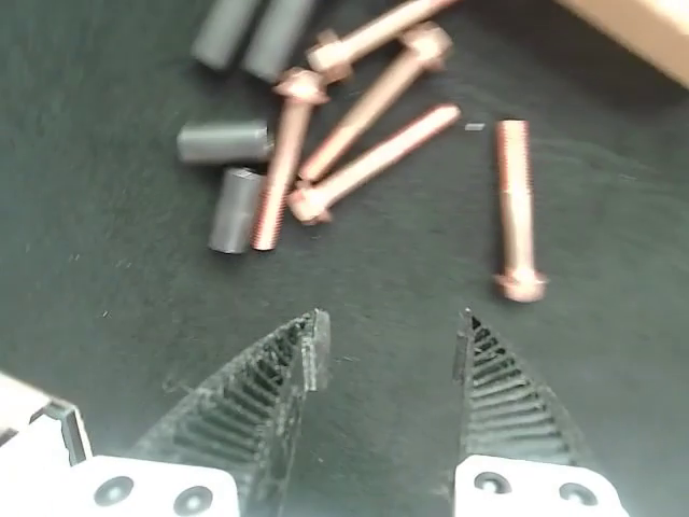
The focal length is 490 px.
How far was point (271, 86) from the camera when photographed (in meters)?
0.218

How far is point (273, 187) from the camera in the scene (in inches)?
8.68

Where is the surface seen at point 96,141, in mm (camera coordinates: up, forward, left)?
(52, 231, 115)

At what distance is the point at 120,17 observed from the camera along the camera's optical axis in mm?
219

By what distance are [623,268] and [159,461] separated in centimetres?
21.1

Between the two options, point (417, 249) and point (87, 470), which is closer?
point (87, 470)

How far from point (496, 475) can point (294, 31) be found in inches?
7.24

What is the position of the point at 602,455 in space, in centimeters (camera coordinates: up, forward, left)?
(-9.9, 23.9, -12.7)

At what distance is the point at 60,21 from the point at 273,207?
12.8 centimetres

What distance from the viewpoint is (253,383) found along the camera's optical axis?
0.104m

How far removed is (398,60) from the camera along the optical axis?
21.1cm

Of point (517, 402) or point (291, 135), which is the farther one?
point (291, 135)

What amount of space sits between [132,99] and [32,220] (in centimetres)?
7.9

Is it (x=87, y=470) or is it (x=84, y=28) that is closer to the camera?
(x=87, y=470)

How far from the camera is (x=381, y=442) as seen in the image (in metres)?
0.249

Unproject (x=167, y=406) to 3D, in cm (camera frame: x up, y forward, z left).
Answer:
(-8.0, 25.6, 9.1)

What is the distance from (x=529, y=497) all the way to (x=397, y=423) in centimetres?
18.0

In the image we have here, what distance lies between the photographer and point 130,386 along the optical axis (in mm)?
255

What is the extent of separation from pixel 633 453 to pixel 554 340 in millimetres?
70

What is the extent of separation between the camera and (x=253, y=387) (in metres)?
0.103

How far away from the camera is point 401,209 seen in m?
0.225
